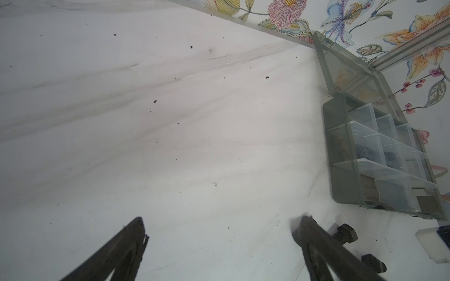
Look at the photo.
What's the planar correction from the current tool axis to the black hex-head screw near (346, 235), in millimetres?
Right 190 millimetres and down 150 millimetres.
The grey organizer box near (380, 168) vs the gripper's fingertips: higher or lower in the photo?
Higher.
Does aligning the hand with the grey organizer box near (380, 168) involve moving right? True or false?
True.
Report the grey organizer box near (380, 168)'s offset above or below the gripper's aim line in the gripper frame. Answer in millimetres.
Down 84 millimetres.
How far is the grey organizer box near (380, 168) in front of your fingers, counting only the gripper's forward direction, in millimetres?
Around 161 millimetres.
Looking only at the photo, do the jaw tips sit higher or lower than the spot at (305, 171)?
Lower.
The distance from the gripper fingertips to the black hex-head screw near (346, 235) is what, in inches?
Around 10.2 inches.
